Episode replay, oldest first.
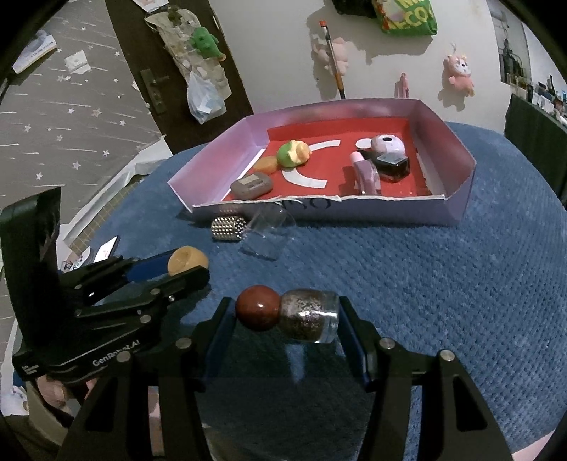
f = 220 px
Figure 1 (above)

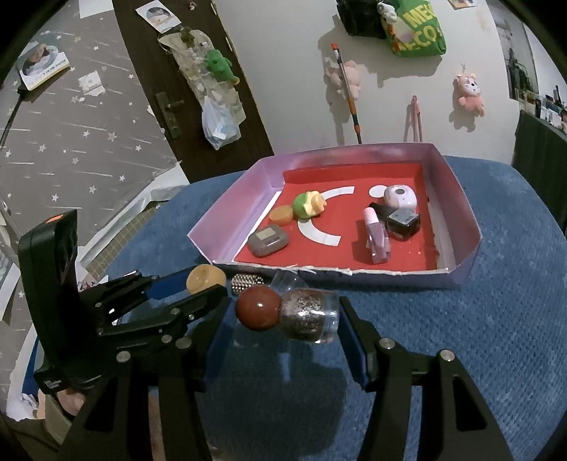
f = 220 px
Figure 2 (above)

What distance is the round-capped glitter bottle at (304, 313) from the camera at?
0.105m.
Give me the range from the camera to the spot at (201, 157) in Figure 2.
1.000m.
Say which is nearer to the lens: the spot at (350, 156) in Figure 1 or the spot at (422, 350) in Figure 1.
The spot at (422, 350) in Figure 1.
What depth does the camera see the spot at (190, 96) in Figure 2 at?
0.867m.
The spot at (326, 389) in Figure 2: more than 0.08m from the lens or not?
Yes.
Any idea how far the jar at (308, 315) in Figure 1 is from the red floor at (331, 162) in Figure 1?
0.240m.
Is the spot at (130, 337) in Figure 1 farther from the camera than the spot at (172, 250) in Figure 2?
No.
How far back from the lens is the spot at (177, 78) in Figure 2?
0.760m.
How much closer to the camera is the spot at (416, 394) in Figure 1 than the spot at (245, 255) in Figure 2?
0.211m.
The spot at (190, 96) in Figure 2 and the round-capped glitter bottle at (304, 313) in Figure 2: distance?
1.229m.
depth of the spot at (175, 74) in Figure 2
0.741m.
